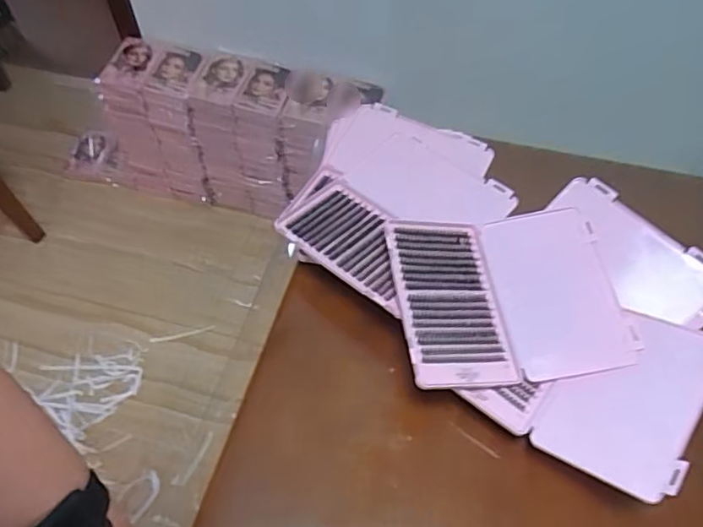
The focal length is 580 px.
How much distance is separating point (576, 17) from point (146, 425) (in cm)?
132.8

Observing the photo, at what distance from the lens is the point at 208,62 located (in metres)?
1.543

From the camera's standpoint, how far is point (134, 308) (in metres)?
1.603

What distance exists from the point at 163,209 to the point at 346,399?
4.419 ft

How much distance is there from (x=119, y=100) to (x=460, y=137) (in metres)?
1.150

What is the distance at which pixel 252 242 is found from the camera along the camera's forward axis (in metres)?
1.703

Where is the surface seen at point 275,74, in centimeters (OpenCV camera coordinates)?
(-20.0, -49.9, 153.6)

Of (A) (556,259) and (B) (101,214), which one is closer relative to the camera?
(A) (556,259)

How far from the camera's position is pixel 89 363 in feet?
4.911

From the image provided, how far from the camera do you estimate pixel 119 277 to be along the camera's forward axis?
1.660m

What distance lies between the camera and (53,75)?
228.4cm

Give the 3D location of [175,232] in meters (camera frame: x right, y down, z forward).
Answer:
(-0.522, -0.091, 1.721)

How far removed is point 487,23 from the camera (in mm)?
1209

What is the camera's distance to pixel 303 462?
54.4cm

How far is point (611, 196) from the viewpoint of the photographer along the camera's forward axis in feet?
2.056

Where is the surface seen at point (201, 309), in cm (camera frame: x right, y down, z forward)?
(-41.0, 12.6, 159.0)

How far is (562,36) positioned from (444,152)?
0.719 metres

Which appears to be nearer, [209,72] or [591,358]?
[591,358]

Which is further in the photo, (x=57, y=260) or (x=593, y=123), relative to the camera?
(x=57, y=260)

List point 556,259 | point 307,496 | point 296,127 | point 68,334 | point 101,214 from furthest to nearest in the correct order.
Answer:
point 101,214
point 68,334
point 296,127
point 556,259
point 307,496

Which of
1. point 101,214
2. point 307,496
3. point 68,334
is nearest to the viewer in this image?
point 307,496

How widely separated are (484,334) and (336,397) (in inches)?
6.31

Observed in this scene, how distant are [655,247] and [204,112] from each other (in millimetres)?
1179
